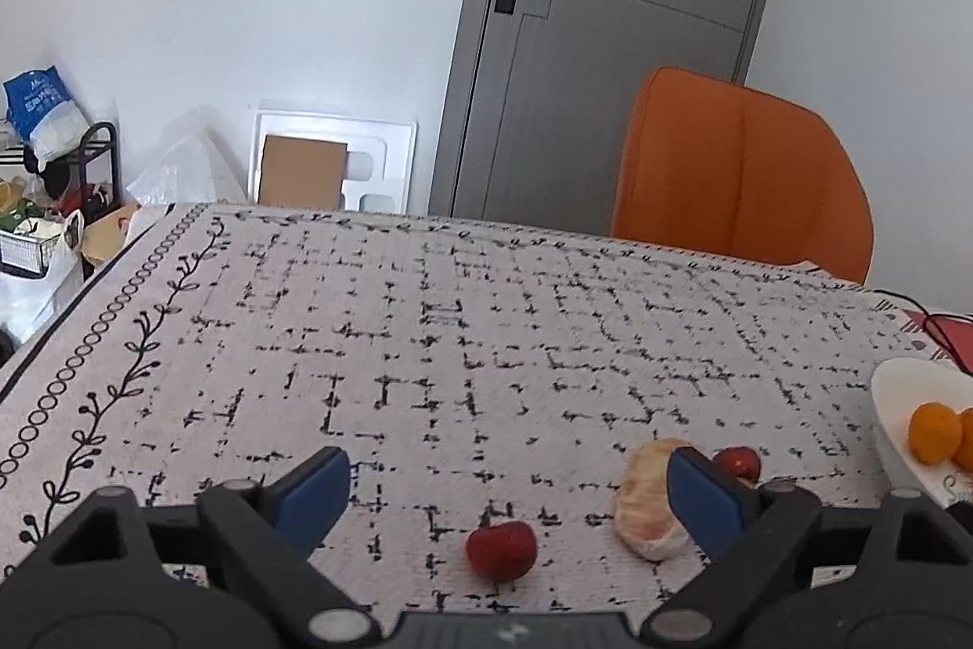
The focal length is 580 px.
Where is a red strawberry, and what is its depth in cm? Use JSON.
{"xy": [501, 549], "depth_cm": 18.8}
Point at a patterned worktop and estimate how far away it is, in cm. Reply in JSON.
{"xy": [438, 342], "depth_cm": 31.8}
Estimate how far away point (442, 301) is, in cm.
35.5
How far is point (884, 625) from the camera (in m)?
0.051
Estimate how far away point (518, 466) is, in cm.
24.4
